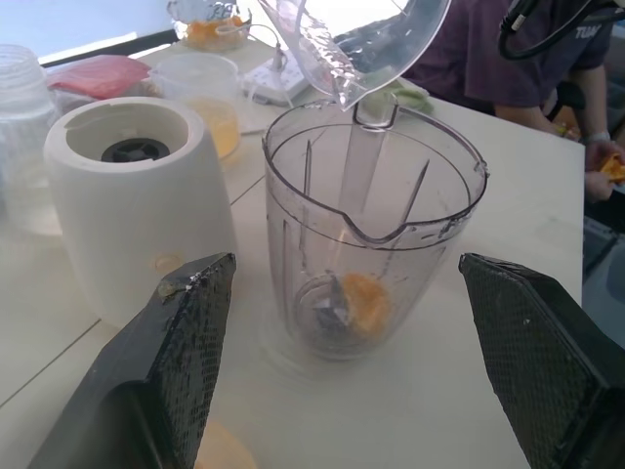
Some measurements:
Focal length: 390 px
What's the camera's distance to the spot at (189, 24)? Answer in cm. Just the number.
72.6

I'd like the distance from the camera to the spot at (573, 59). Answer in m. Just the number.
0.858

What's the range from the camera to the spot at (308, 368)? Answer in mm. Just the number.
311

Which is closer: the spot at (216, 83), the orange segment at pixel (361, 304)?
orange segment at pixel (361, 304)

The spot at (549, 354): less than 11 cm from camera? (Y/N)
Y

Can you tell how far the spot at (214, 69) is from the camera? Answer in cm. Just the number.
46.5

